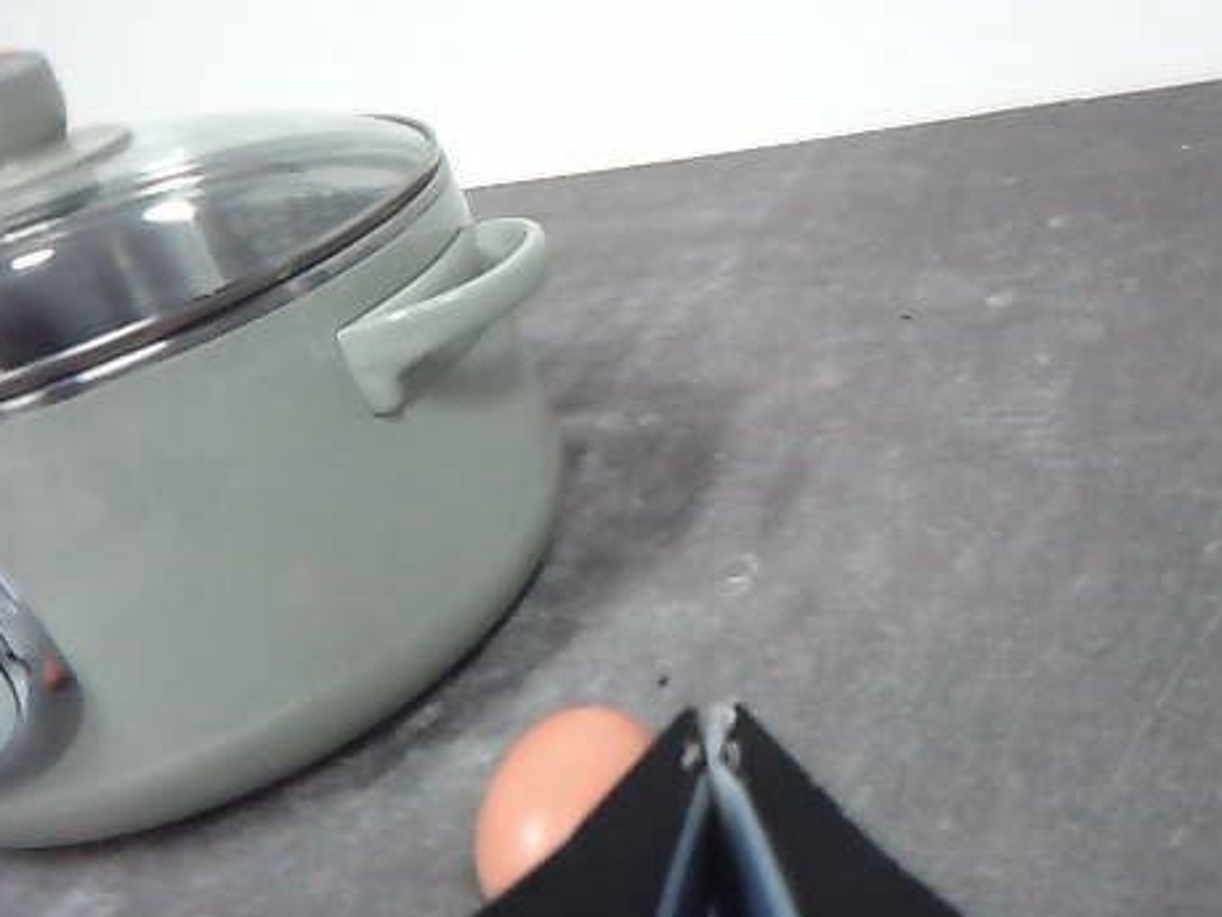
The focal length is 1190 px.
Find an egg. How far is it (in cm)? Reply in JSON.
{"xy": [577, 750], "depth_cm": 27.3}
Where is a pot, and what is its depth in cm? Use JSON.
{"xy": [200, 442], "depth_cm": 28.0}
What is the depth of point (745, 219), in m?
0.672
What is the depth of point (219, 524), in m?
0.287
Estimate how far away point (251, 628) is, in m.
0.299
